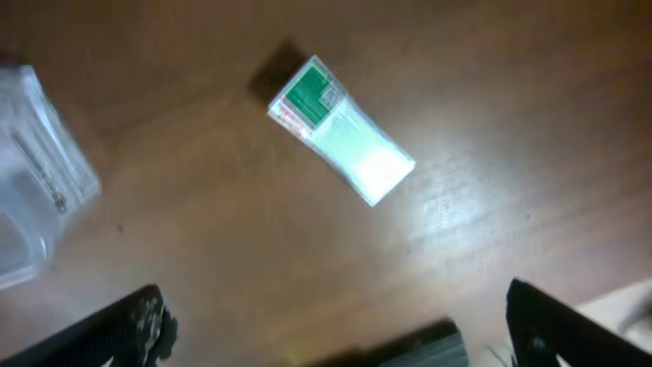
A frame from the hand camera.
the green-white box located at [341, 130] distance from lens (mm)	257
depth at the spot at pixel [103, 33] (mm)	237
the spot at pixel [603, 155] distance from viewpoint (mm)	333
